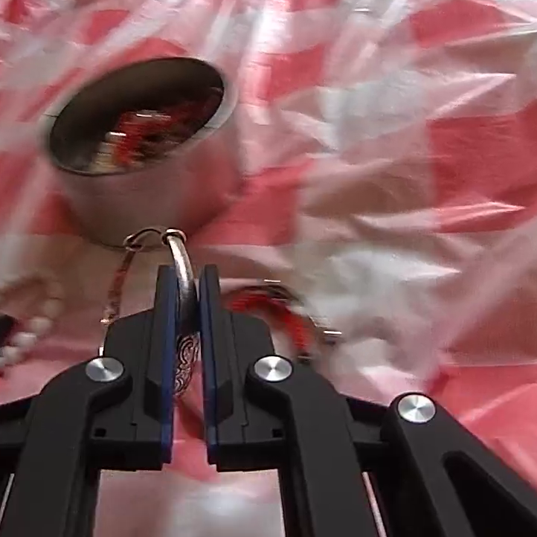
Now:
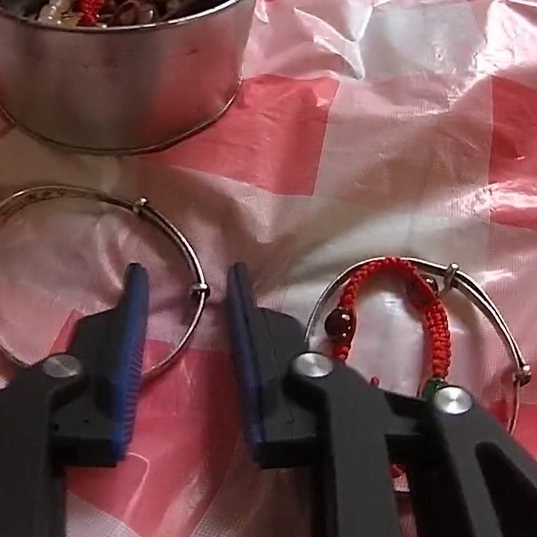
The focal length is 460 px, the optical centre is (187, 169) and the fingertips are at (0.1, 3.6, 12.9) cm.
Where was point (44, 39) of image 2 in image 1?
[99, 181]
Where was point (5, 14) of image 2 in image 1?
[71, 171]
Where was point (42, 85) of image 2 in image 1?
[104, 212]
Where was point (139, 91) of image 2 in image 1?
[169, 202]
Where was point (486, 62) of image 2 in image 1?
[427, 108]
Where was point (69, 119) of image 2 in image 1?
[127, 230]
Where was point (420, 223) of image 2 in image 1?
[378, 249]
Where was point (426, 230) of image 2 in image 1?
[383, 252]
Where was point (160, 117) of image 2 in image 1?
[185, 216]
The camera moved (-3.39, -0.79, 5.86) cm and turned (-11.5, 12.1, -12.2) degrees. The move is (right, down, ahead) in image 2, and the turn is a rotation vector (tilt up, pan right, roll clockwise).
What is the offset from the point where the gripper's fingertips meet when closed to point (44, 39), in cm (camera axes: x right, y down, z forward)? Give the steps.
In image 1: (99, 181)
Lens distortion: too large to triangulate
Estimated depth: about 11.5 cm
Right of the camera: about -3.8 cm
Down from the camera: about -3.5 cm
Offset = (right, down, depth) - fingertips = (-3.8, -3.5, 11.5) - (0.1, 3.6, 12.9) = (-3.9, -7.1, -1.4) cm
Between the fingers? no
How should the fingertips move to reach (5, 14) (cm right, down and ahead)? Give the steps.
In image 1: (71, 171)
Lens distortion: too large to triangulate
Estimated depth: about 11.4 cm
Right of the camera: about -5.0 cm
Down from the camera: about -4.3 cm
Offset = (right, down, depth) - fingertips = (-5.0, -4.3, 11.4) - (0.1, 3.6, 12.9) = (-5.1, -7.9, -1.5) cm
Between the fingers? no
